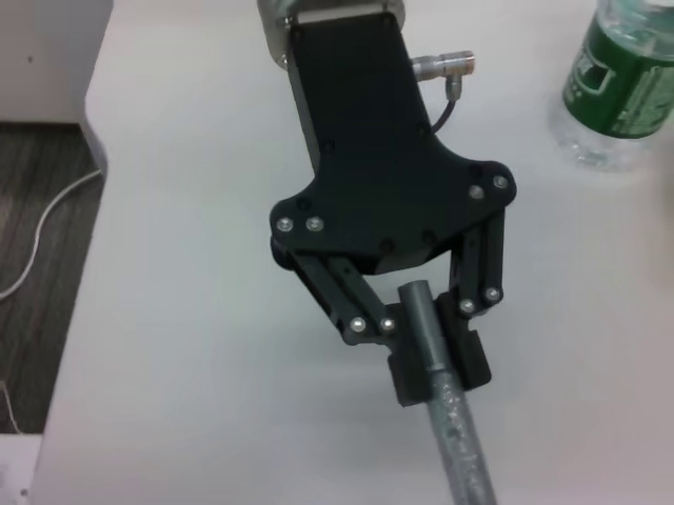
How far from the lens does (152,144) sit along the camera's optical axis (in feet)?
1.23

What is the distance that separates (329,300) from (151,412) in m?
0.14

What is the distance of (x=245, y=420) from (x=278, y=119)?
0.619 ft

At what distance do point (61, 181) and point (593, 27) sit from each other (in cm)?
123.6

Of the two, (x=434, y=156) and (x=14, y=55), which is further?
(x=14, y=55)

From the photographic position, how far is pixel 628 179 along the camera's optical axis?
374 millimetres

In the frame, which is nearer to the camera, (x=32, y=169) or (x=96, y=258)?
(x=96, y=258)

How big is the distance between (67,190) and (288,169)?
3.595 feet

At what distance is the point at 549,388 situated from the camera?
30.0 cm

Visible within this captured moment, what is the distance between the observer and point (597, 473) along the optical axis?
11.01 inches

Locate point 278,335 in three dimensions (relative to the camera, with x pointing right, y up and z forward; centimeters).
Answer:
(-3.2, -4.0, 31.0)

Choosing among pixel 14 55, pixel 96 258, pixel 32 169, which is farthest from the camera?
pixel 32 169

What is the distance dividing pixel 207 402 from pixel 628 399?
7.63 inches

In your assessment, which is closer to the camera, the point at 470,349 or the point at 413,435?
the point at 470,349

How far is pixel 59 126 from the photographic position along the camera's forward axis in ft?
4.65

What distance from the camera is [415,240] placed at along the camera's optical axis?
0.634ft

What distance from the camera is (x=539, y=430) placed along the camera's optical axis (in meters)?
0.29

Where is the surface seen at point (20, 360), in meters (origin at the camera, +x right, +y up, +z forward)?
(-0.563, -0.186, 1.121)

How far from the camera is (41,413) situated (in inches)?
42.26

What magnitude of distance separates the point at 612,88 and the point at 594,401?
0.518 ft

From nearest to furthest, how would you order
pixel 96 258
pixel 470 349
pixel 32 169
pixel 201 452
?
pixel 470 349 < pixel 201 452 < pixel 96 258 < pixel 32 169

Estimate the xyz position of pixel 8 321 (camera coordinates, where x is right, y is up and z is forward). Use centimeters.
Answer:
(-60.3, -12.2, 115.9)

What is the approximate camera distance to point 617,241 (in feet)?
1.15
